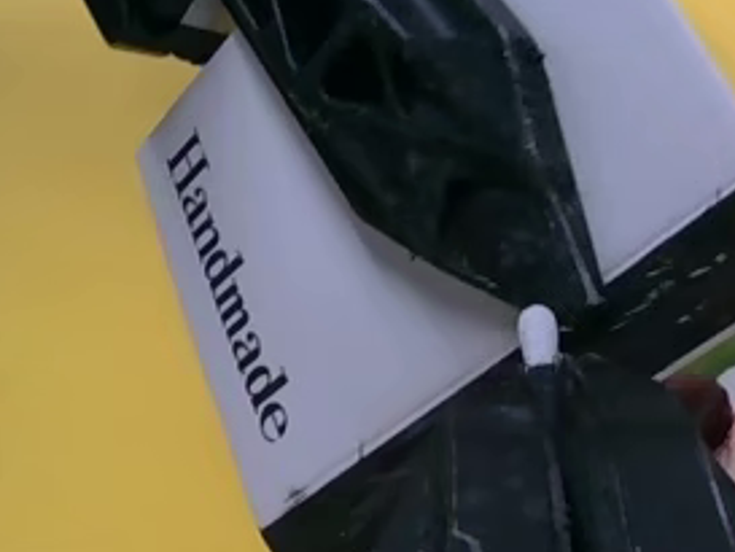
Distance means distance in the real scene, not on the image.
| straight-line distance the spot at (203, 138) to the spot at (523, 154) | 55 mm |
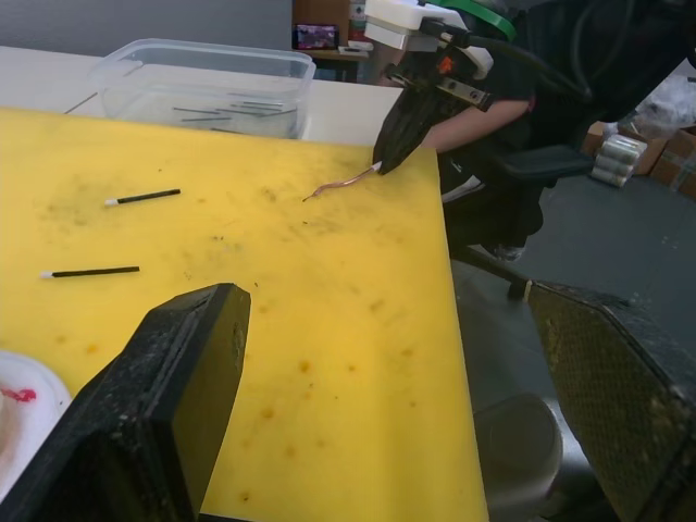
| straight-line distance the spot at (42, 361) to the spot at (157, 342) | 178 mm |
